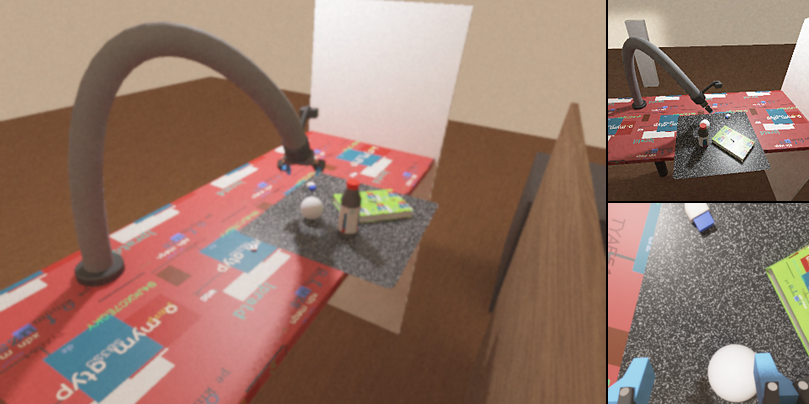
Measured from the camera, the surface at (640, 296) is 9 inches away.
From where the picture was taken, the plug located at (699, 213) is about 8 inches away.
Comparing the surface at (684, 350) and the ball located at (732, 373), the more distant object is the surface at (684, 350).
From the surface at (695, 363) to the plug located at (699, 213) it is 6 inches.
Of the surface at (723, 396) and the surface at (634, 339), the more remote from the camera is the surface at (634, 339).
The camera sees the surface at (716, 384) at a depth of 8 inches.
Along the camera's viewing axis, the surface at (695, 363) is 9 inches out.
The straight-line distance between the surface at (613, 356) and the ball located at (732, 373) is 5 inches.
